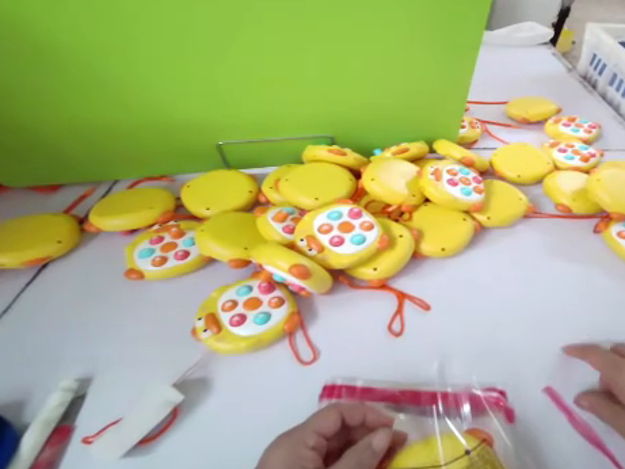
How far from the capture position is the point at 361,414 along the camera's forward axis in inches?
14.19

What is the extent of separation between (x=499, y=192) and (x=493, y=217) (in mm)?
43

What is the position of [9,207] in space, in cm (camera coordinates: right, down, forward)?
(-37.3, -5.7, 64.2)

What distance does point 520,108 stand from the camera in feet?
2.122

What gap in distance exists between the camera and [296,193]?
51.2cm

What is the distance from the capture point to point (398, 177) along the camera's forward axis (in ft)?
1.601

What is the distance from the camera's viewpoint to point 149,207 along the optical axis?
551mm

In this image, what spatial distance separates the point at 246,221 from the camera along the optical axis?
1.630ft

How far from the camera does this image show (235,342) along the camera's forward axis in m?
0.446

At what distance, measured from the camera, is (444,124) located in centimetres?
53.6

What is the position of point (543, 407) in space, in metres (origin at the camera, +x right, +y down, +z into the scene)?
(0.195, 0.190, 0.379)

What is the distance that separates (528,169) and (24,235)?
59.5 cm

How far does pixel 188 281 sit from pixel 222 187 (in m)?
0.151

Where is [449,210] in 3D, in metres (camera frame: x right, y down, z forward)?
(0.157, -0.035, 0.479)

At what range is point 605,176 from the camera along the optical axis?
459mm
